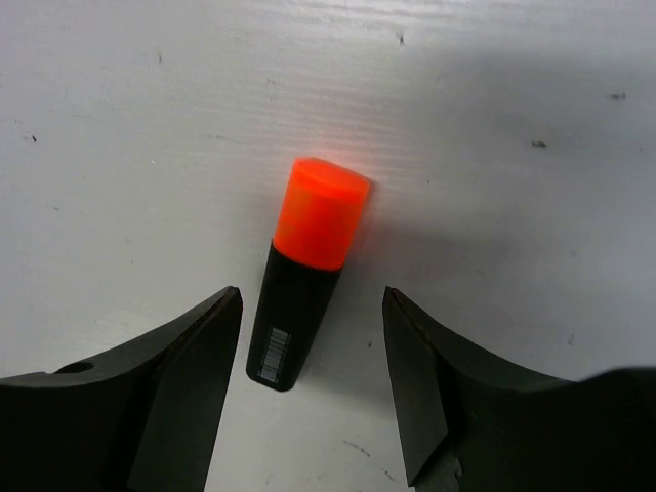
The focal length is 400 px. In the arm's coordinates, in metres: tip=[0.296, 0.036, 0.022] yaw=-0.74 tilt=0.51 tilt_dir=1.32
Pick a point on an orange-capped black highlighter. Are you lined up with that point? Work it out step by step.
Orange-capped black highlighter: at (308, 255)
Going straight down, the gripper lands at: (311, 296)
Offset right in the image ≈ 0.000 m
Offset up in the image ≈ 0.018 m
Image right, in the arm's axes = (cos(yaw), sin(yaw)) = (cos(-0.74), sin(-0.74)) = (0.738, -0.674)
Image up, in the arm's axes = (-sin(yaw), cos(yaw)) = (0.674, 0.738)
Move = offset right × image right + offset up × image up = 0.000 × (0.738, -0.674) + 0.018 × (0.674, 0.738) = (0.012, 0.013) m
New position = tip + move = (0.296, 0.036) + (0.012, 0.013) = (0.308, 0.049) m
Length of the move = √(0.012² + 0.013²) = 0.018 m
Lined up (within 0.02 m)? 0.018 < 0.02, so yes
